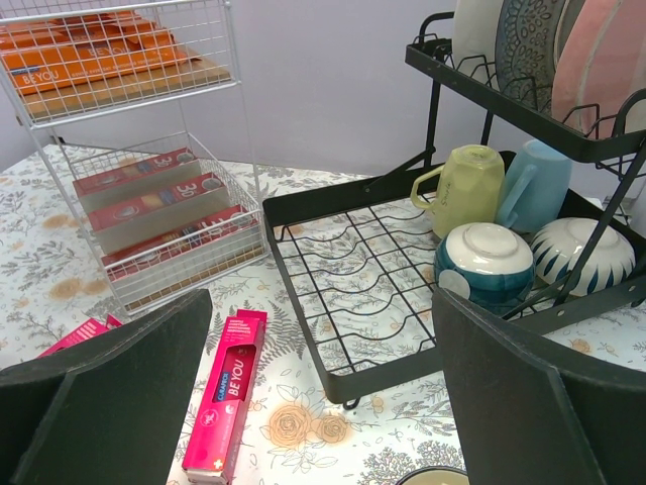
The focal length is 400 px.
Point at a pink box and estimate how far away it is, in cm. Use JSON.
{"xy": [214, 444], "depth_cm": 33.1}
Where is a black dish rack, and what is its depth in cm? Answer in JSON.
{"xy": [353, 247], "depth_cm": 55.4}
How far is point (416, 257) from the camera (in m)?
0.531
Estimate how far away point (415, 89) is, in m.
0.620
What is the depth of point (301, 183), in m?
0.709
